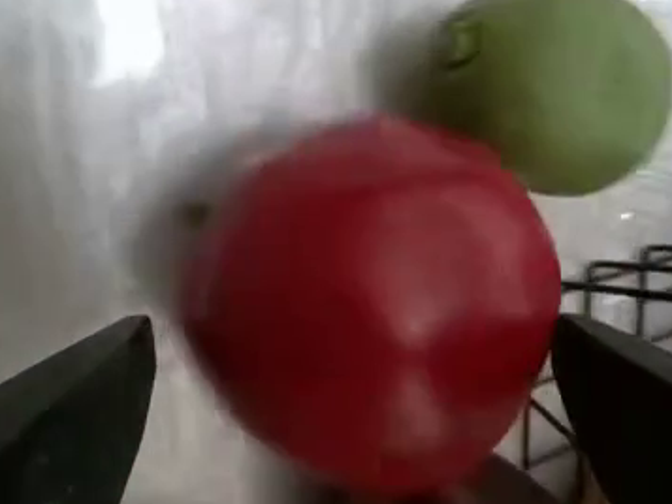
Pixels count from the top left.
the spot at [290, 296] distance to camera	0.093 meters
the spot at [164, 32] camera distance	0.119 meters
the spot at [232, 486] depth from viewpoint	0.148 meters
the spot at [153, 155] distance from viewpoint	0.123 meters
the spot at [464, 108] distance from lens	0.126 meters
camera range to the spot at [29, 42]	0.108 meters
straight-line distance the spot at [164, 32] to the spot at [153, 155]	0.025 meters
